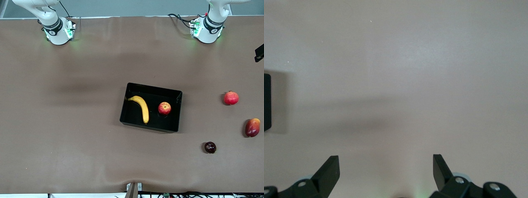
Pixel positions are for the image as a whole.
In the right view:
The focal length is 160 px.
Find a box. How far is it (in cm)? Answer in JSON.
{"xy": [266, 103], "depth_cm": 60.9}
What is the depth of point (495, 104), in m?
0.631
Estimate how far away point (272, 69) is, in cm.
61.5
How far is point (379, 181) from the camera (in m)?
0.690
